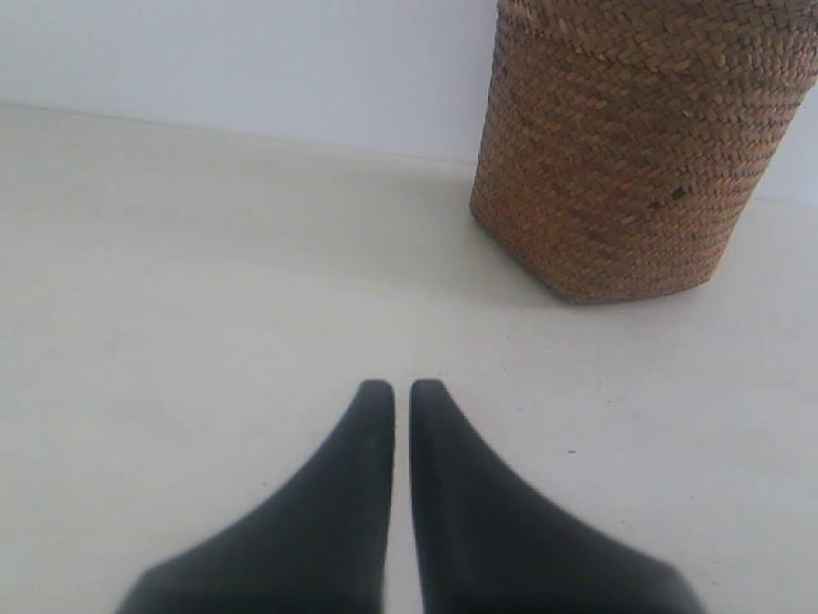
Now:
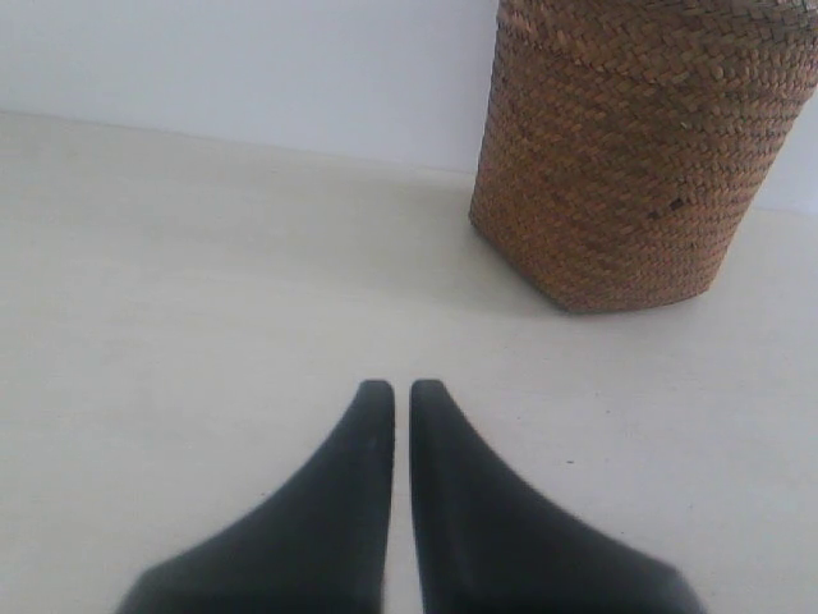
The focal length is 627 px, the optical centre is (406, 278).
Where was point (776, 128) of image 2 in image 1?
[778, 117]
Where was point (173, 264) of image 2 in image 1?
[172, 255]
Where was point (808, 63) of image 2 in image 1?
[811, 50]
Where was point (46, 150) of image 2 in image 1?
[45, 141]
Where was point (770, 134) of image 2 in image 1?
[772, 123]
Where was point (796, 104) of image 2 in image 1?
[799, 92]
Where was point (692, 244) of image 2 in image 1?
[693, 234]
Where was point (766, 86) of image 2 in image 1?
[768, 74]
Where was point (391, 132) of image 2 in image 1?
[391, 122]
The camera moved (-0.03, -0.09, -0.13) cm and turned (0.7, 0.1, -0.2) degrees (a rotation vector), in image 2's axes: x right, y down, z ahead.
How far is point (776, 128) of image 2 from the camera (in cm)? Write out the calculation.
Match in image 1: (778, 117)
Lens distortion: small
Corrected for the turn = (778, 117) rotated by (-0.7, -0.1, 0.2) degrees = (776, 127)
Disparity in y = 127 − 128 = -1 px, too small to triangulate
Estimated depth ≈ 42.2 cm
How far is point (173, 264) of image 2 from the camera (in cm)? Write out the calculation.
Match in image 1: (172, 255)
Lens distortion: small
Corrected for the turn = (172, 255) rotated by (-0.7, -0.1, 0.2) degrees = (171, 262)
Disparity in x = 171 − 173 = -2 px, too small to triangulate
Estimated depth ≈ 46.6 cm
